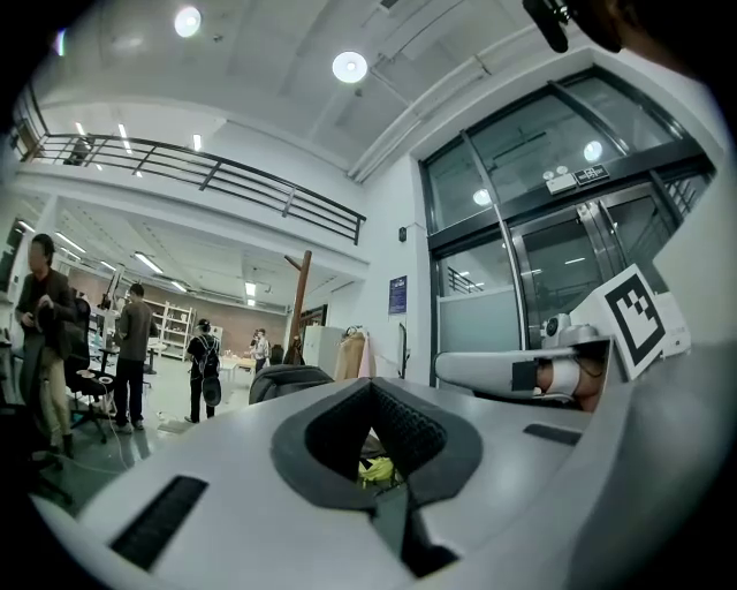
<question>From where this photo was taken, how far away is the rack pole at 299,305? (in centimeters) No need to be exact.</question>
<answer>About 68 cm.</answer>
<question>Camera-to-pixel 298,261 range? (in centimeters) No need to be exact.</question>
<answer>About 226 cm.</answer>
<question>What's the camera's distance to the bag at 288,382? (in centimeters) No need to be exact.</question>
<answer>About 50 cm.</answer>
